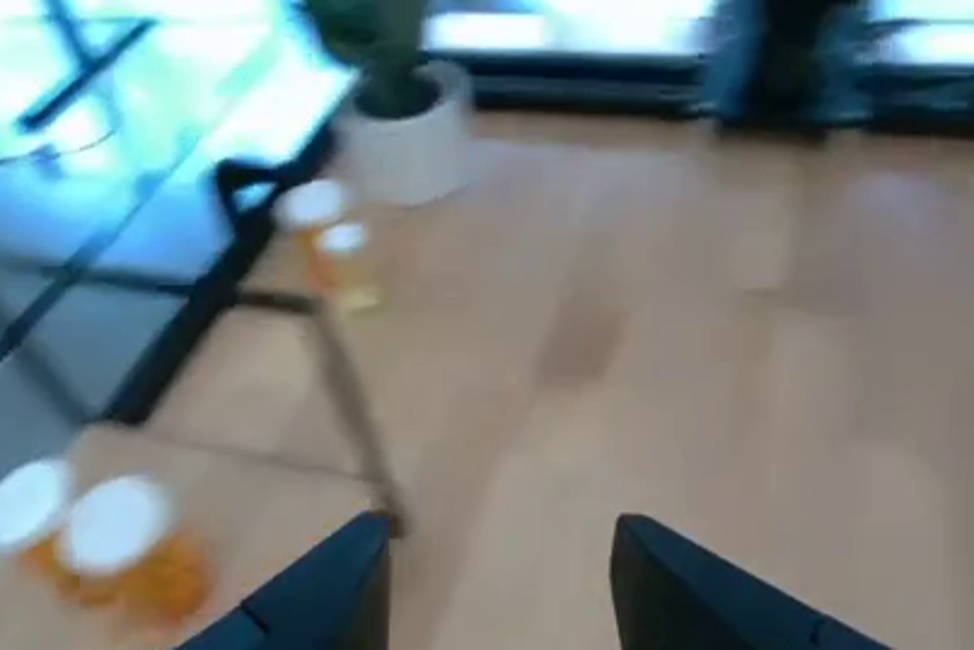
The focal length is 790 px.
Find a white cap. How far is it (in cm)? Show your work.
Location: (124, 511)
Opposite edges: (69, 566), (156, 486)
Size in the image = sqrt((156 - 69)^2 + (566 - 486)^2) = 118 px
True size ≈ 4.8 cm
Depth = focal length * true size / size in the image = 790 * 4.8 / 118 = 32.1 cm
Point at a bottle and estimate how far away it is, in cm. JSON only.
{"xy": [134, 559], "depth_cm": 32.9}
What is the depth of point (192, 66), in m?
2.668
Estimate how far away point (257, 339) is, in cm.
56.1
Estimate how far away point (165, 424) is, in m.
0.522
